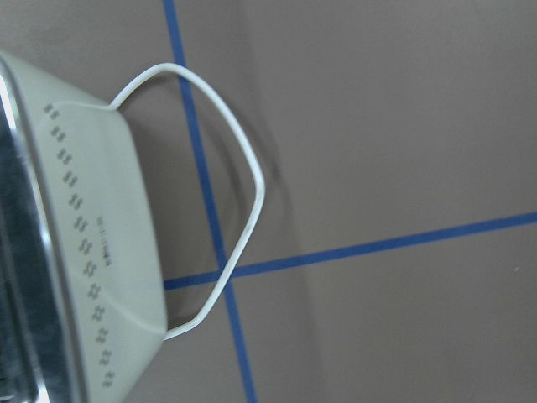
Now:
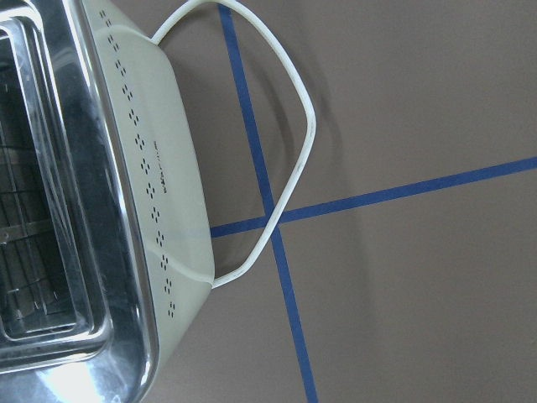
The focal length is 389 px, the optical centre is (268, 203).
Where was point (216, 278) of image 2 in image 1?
[168, 330]
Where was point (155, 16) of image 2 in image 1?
[118, 81]
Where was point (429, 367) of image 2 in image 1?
out of view
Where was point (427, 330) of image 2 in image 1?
[370, 383]
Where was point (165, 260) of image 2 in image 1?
[104, 333]
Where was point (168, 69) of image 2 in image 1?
[126, 134]
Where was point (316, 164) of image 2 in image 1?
[267, 223]
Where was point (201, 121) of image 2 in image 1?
[159, 180]
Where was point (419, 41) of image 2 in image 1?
[363, 113]
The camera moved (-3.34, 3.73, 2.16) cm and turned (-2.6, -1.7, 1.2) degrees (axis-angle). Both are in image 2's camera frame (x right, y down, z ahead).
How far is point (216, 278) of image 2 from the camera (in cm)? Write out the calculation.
Match in image 1: (168, 330)
Lens distortion: small
Corrected for the turn = (168, 330) rotated by (2.6, 1.7, -1.2) degrees = (184, 312)
Parallax in y = 312 - 278 = 34 px
Pixels from centre = 312 - 203 = 109 px
Depth = (focal length * move down - pixels from centre * move ahead) / parallax = (389 * 3.73 - 109 * 2.16) / 34 = (1450.97 - 235.44) / 34 = 1215.53 / 34 = 35.8 cm
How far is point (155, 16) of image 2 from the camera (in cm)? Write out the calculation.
Match in image 1: (118, 81)
Lens distortion: small
Corrected for the turn = (118, 81) rotated by (2.6, 1.7, -1.2) degrees = (126, 66)
Parallax in y = 66 - 16 = 50 px
Pixels from centre = 66 - 203 = -137 px
Depth = (focal length * move down - pixels from centre * move ahead) / parallax = (389 * 3.73 - (-137) * 2.16) / 50 = (1450.97 - (-295.92)) / 50 = 1746.89 / 50 = 34.9 cm
